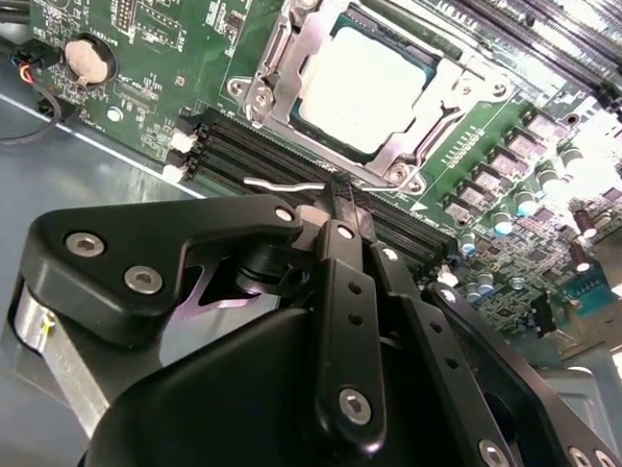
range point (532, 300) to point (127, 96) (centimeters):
24.1
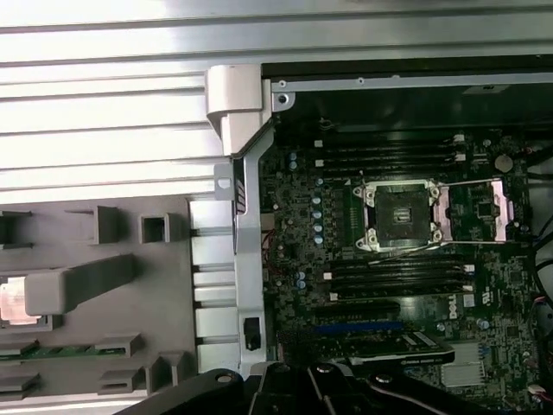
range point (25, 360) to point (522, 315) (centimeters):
52.0
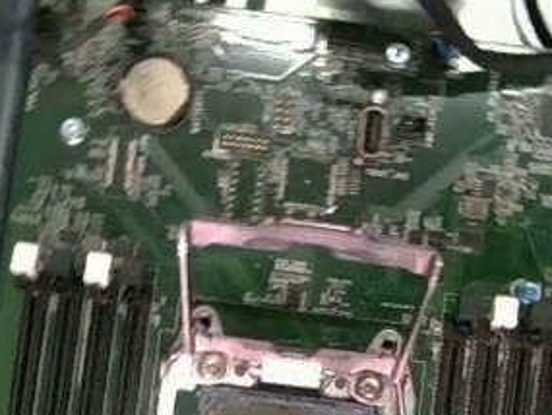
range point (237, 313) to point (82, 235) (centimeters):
5.2
